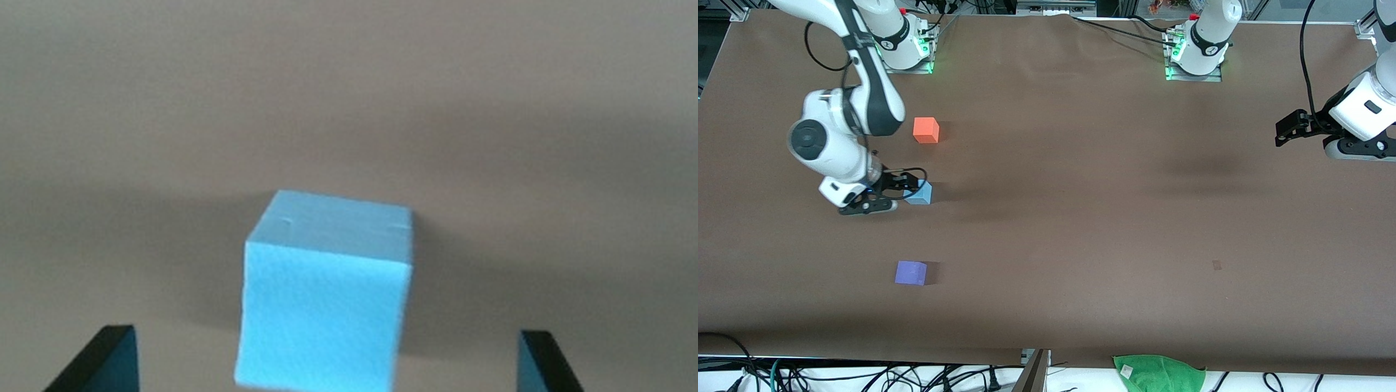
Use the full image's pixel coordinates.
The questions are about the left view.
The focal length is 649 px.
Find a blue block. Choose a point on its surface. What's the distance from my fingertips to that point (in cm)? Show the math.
Where the fingertips would meet: pixel (333, 344), depth ≈ 16.4 cm
Blue block: pixel (326, 292), depth ≈ 23.0 cm
Ahead = object depth − fingertip depth = 23.0 − 16.4 = 6.6 cm
Right of the fingertips ≈ -0.7 cm
Down from the fingertips ≈ 0.5 cm
Total distance = √(ahead² + right² + down²) = √(6.6² + (-0.7)² + 0.5²) = 6.7 cm
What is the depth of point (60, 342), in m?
0.310
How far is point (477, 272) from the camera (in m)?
0.295
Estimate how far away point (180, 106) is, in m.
0.286
